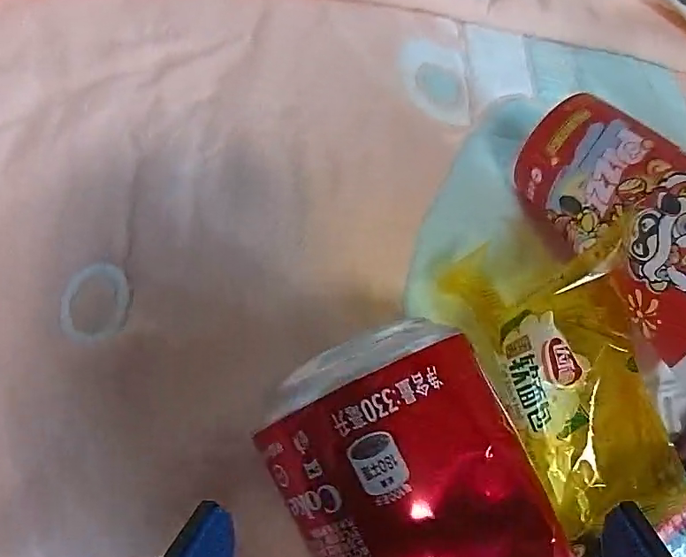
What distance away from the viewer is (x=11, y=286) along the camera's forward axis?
160 mm

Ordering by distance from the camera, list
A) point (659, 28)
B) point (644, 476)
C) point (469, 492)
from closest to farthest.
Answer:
1. point (469, 492)
2. point (644, 476)
3. point (659, 28)

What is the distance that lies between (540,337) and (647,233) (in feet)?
0.195

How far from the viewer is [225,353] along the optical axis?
17.2 centimetres

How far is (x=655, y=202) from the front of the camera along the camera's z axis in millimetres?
172

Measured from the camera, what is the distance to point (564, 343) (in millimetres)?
160

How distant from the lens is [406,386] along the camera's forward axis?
0.114 m

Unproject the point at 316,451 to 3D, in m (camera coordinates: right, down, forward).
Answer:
(-0.006, 0.037, 0.115)

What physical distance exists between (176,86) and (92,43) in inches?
1.93

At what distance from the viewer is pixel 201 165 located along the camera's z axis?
197 millimetres

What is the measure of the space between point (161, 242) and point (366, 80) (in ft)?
0.389

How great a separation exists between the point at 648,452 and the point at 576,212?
0.092 m

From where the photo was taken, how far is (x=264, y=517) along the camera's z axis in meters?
0.155

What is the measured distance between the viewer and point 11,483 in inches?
5.39

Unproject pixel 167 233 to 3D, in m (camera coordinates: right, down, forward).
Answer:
(-0.061, -0.017, 0.183)

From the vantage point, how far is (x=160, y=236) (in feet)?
0.596

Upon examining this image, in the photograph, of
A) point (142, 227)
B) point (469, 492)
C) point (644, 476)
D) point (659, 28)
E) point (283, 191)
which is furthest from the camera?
point (659, 28)

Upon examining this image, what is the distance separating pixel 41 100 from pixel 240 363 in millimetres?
137

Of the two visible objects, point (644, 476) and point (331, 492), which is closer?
point (331, 492)

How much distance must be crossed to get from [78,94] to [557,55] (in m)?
0.263

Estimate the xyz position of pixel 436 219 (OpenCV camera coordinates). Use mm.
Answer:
(37, -24, 217)

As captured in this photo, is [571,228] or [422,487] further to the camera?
[571,228]

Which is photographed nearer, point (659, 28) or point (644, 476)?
point (644, 476)
